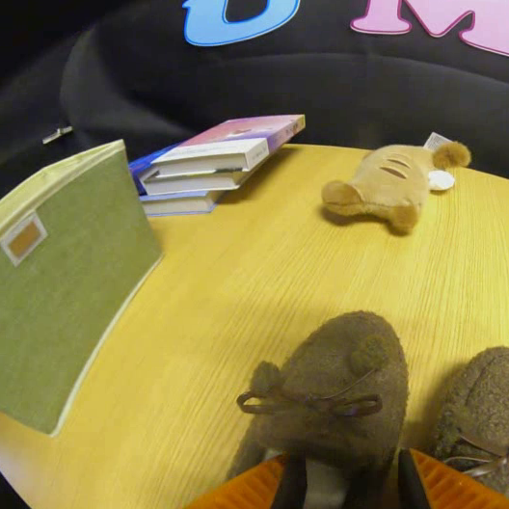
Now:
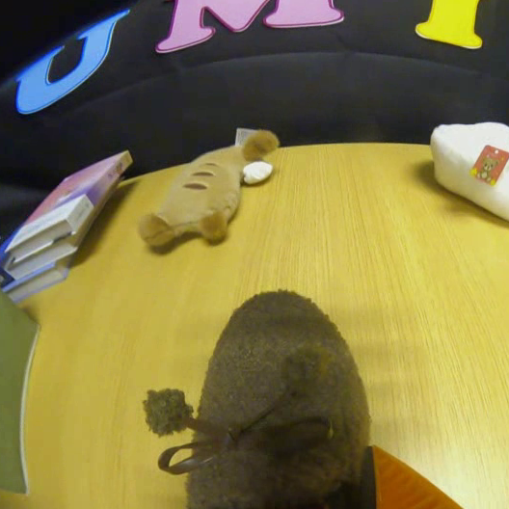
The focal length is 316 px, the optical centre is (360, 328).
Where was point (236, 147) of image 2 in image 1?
[426, 150]
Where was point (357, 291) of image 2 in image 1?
out of view
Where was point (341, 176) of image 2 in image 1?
out of view
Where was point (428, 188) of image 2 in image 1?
out of view
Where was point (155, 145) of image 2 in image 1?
[326, 121]
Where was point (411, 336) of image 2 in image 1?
out of view
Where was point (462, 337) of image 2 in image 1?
out of view
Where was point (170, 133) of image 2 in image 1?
[347, 113]
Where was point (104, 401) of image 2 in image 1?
[226, 356]
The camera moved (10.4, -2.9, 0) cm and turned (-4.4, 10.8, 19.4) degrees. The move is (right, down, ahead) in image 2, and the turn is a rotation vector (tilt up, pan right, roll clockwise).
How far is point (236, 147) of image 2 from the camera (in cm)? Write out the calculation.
Match in image 1: (426, 150)
Lens distortion: too large to triangulate
Depth ~ 37.0 cm
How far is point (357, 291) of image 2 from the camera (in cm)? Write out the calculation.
Match in image 1: out of view, so can't triangulate
Depth ~ 29.7 cm
